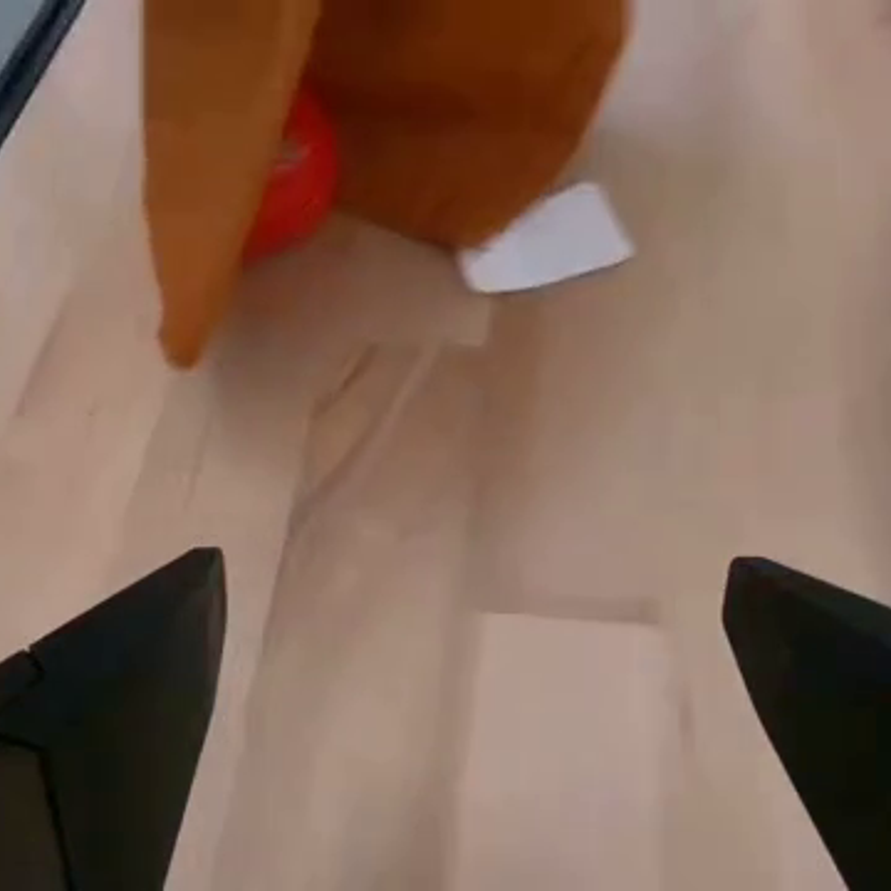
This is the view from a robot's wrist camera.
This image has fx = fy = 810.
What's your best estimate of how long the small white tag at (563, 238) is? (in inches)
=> 2.0 inches
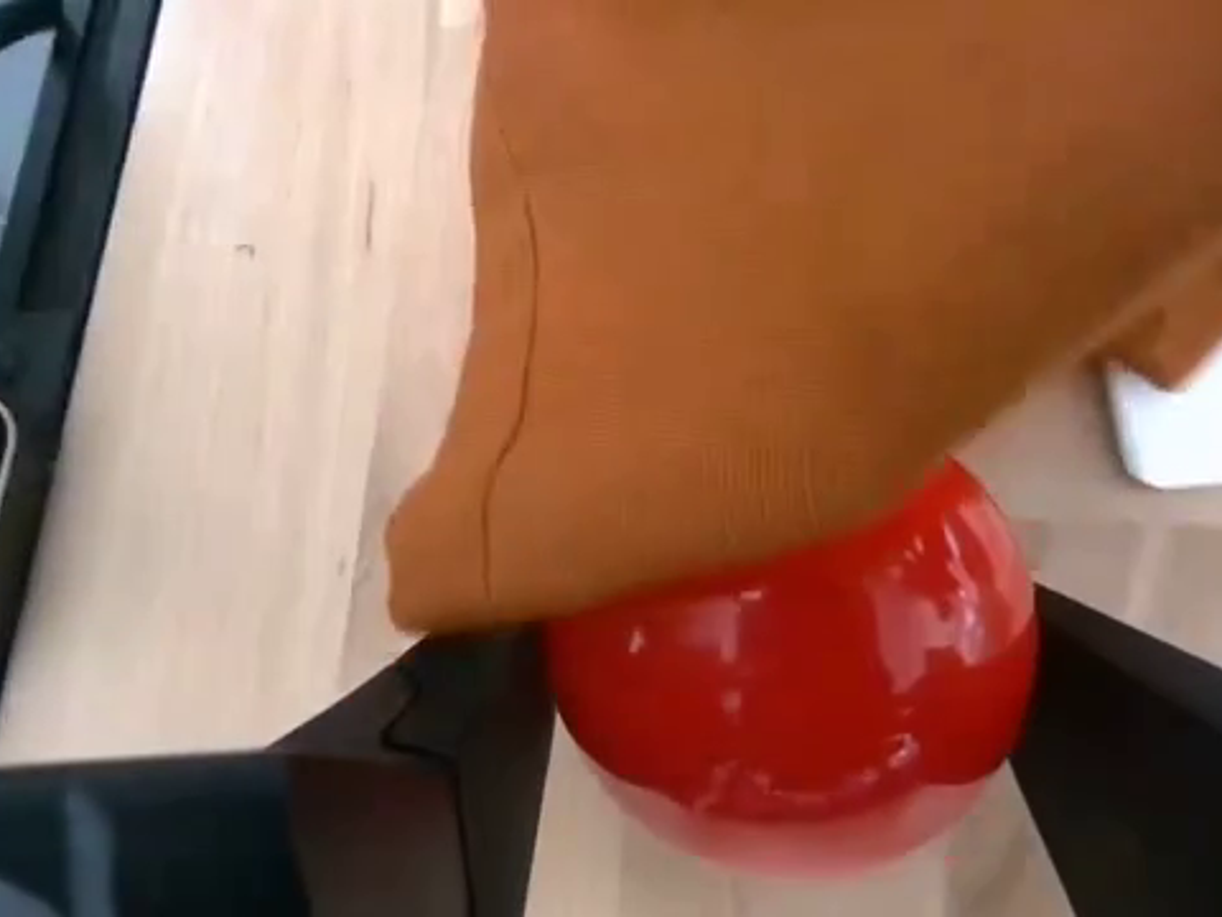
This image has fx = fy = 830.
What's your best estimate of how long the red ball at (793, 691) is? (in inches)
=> 1.8 inches
